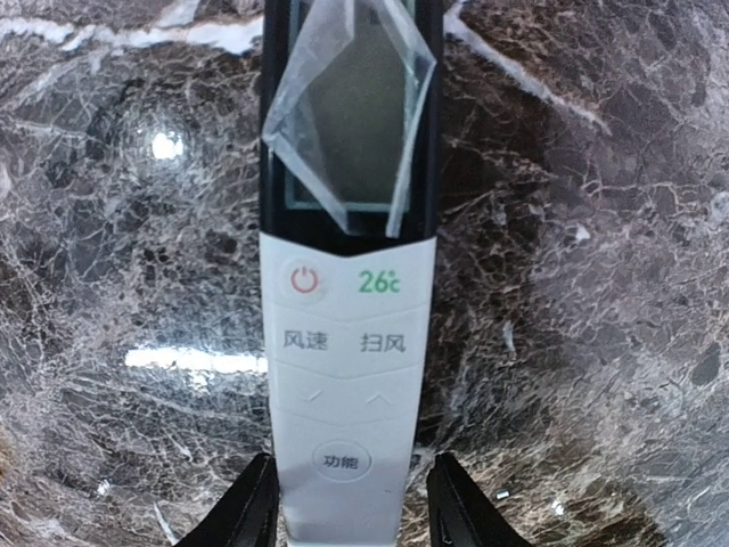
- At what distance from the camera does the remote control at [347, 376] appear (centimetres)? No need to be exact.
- About 7 centimetres from the camera.
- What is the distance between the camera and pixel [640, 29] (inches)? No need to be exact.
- I'd say 3 inches.
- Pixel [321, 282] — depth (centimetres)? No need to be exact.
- 6 centimetres, roughly.
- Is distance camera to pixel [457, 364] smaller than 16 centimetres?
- yes
